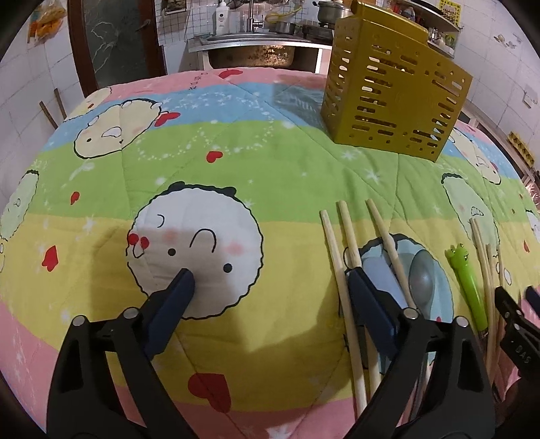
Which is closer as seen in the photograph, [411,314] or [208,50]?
[411,314]

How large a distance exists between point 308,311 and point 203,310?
0.189 feet

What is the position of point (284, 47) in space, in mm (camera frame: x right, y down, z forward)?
(71, -811, 767)

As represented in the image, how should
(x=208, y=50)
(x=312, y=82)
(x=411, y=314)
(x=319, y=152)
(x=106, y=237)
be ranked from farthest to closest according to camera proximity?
(x=208, y=50)
(x=312, y=82)
(x=319, y=152)
(x=106, y=237)
(x=411, y=314)

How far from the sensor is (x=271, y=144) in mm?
180

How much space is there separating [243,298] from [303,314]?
1.32 inches

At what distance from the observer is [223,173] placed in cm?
15.8

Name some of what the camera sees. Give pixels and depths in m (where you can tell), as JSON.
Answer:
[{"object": "blue spoon", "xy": [380, 274], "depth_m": 0.116}, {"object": "bright quilt", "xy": [236, 169], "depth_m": 0.161}, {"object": "green frog handle", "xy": [467, 284]}, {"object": "grey metal spoon", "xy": [422, 280], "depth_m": 0.111}]

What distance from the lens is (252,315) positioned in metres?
0.101

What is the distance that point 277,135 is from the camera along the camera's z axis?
188 mm

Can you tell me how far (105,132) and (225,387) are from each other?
29.5cm

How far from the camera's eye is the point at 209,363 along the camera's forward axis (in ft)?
0.275

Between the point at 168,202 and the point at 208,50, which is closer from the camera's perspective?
the point at 168,202

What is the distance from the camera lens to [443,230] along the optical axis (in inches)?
5.36

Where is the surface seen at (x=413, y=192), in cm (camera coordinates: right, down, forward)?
(13.2, -2.1, 15.9)

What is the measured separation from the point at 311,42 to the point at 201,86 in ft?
2.901

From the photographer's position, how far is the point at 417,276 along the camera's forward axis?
11.4 centimetres

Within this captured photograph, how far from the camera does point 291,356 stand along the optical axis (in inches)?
3.52
